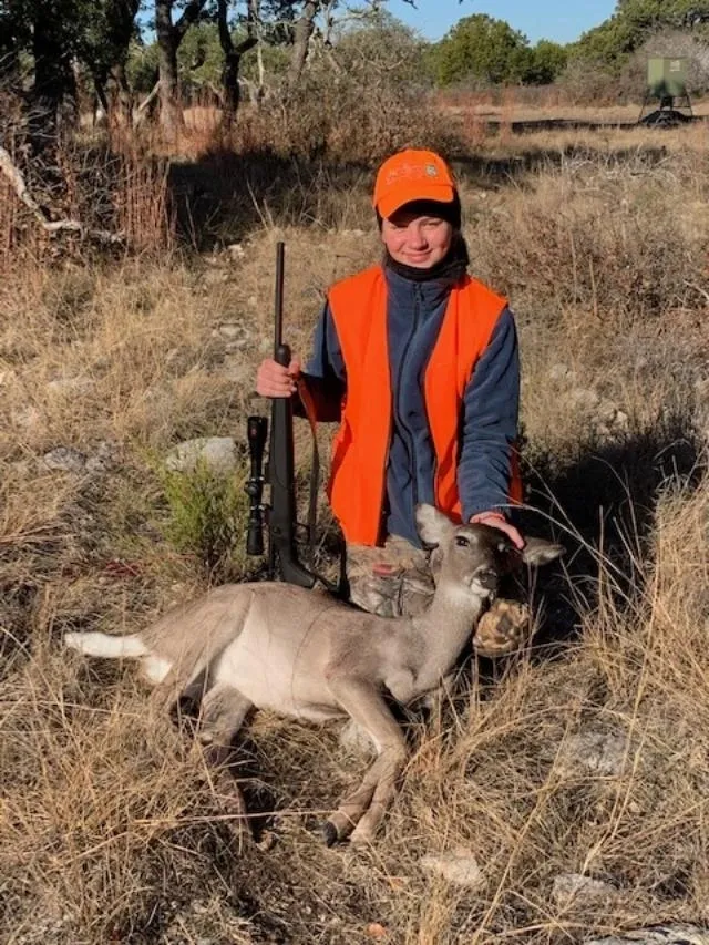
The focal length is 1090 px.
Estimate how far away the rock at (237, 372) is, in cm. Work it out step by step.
Edges: (222, 369), (256, 369)
True size ≈ 19.5 cm
Size in the image = 256 - 222 = 34 px
Depth = focal length · true size / size in the image = 1090 · 19.5 / 34 = 625.1 cm
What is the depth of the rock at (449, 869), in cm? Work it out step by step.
Edges: (421, 867), (480, 867)
True size ≈ 14.1 cm
Size in the image = 480 - 421 = 59 px
Depth = focal length · true size / size in the image = 1090 · 14.1 / 59 = 260.5 cm
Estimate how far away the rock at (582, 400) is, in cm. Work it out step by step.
Edges: (568, 400), (599, 400)
True size ≈ 16.4 cm
Size in the image = 599 - 568 = 31 px
Depth = focal length · true size / size in the image = 1090 · 16.4 / 31 = 576.6 cm
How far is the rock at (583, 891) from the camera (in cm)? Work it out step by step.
Edges: (551, 889), (615, 888)
True size ≈ 14.9 cm
Size in the image = √((615 - 551)² + (889 - 888)²) = 64 px
Depth = focal length · true size / size in the image = 1090 · 14.9 / 64 = 253.8 cm
